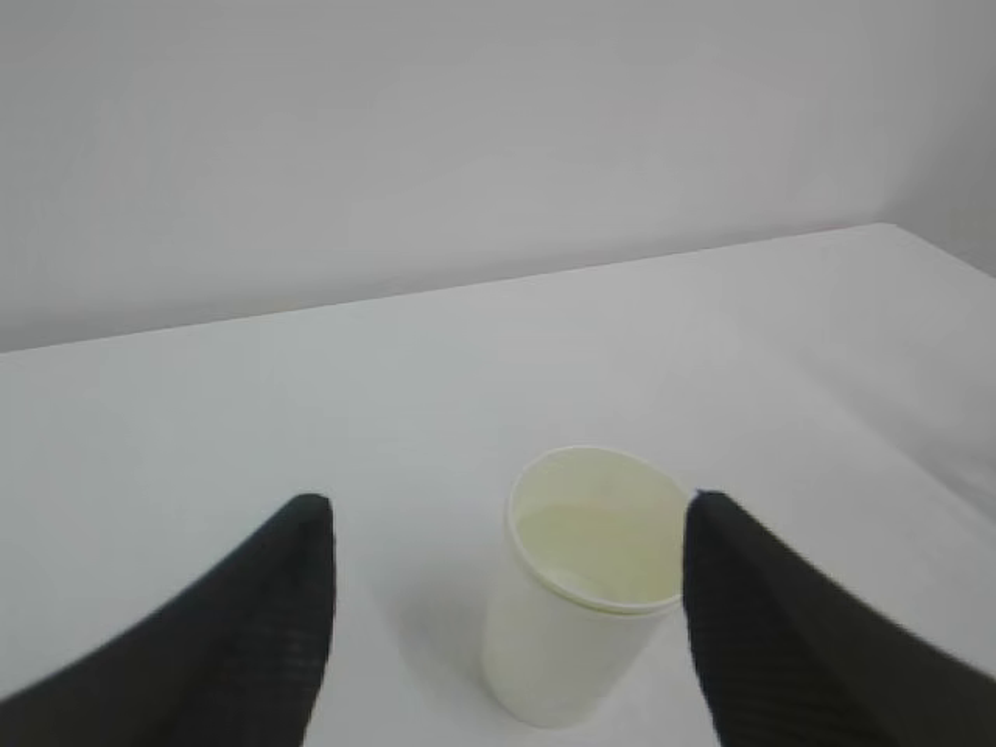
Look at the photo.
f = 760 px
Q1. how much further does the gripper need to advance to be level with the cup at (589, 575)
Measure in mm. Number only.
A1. 167

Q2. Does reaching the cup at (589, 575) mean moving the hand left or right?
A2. right

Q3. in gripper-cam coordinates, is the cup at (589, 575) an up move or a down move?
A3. down

